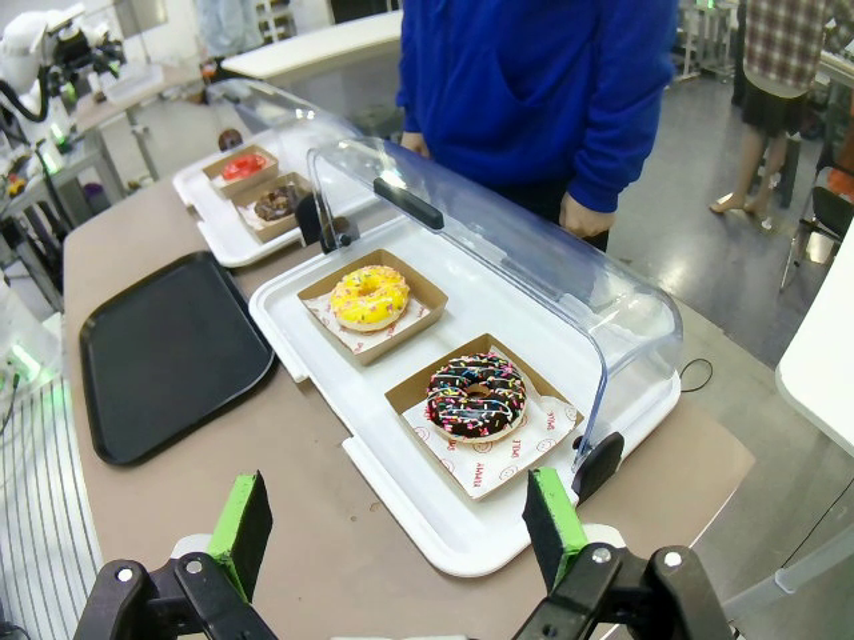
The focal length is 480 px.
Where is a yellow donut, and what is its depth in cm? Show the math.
Location: (371, 296)
Edges: (335, 316), (404, 281)
Span in pixels = √((404 - 335)² + (316 - 281)²) = 77 px
True span ≈ 9.0 cm
Depth = focal length × true span / span in pixels = 480 × 9.0 / 77 = 56.1 cm
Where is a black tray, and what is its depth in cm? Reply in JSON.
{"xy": [174, 350], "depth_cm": 58.2}
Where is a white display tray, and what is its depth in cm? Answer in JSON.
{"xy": [467, 536], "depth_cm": 38.4}
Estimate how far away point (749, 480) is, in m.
1.121
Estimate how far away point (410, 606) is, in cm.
34.9
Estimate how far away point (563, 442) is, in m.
0.421
